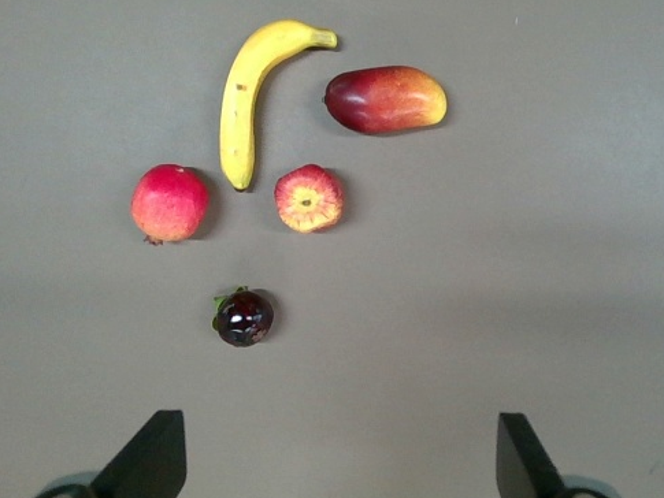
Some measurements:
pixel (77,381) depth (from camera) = 0.650 m
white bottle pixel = can't see any white bottle
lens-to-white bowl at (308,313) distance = no white bowl in this image
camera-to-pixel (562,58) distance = 0.537 m
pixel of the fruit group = (244,319)
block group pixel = not in view
